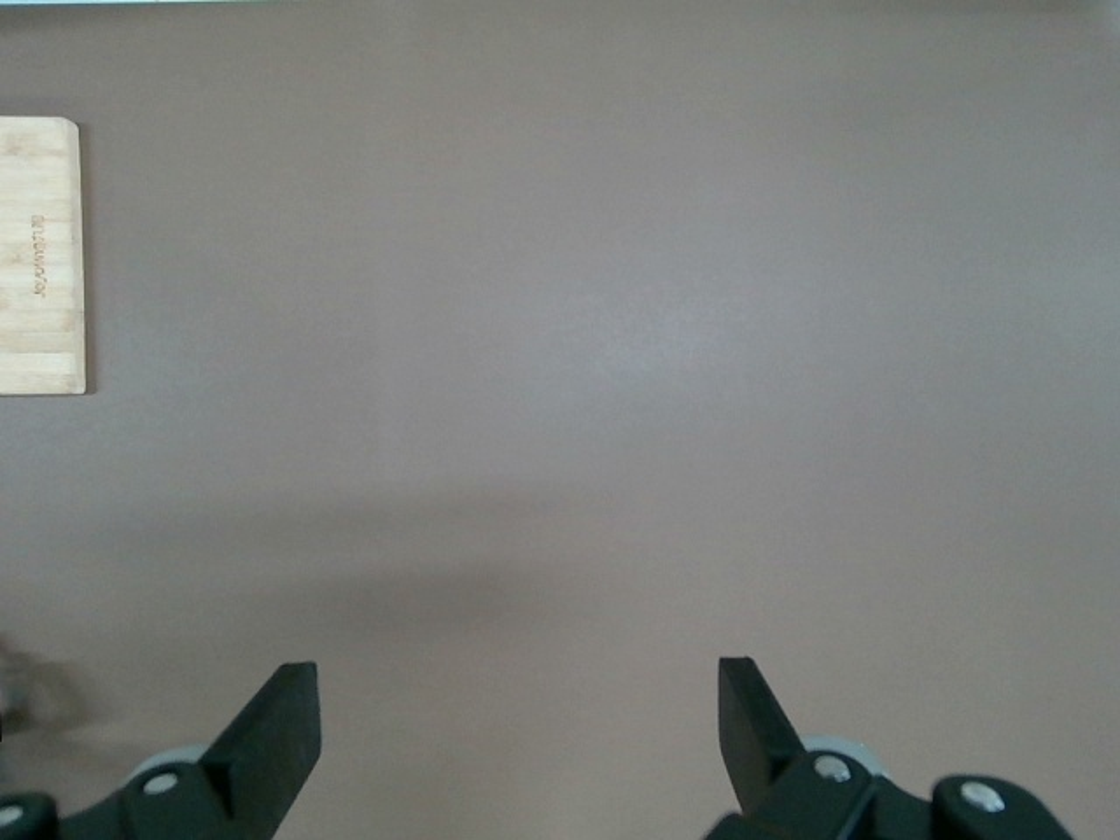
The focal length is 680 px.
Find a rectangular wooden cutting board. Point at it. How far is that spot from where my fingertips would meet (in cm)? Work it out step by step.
Where the fingertips would meet: at (519, 669), depth ≈ 16.4 cm
Rectangular wooden cutting board: at (41, 170), depth ≈ 57.8 cm
Forward = object depth - fingertip depth = 57.8 - 16.4 = 41.4 cm
Right of the fingertips ≈ -44.0 cm
Down from the fingertips ≈ -27.7 cm
Straight-line distance = √(forward² + right² + down²) = √(41.4² + (-44.0)² + (-27.7)²) = 66.5 cm
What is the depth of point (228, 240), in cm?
60.3
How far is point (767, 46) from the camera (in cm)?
60.9
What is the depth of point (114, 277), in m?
0.60
